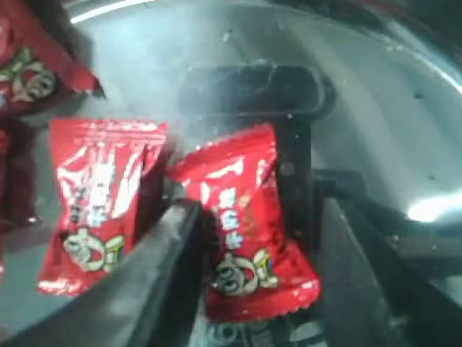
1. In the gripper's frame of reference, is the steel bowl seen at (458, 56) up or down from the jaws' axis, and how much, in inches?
1.5 inches up.
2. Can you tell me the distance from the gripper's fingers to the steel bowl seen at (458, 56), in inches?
2.5 inches.
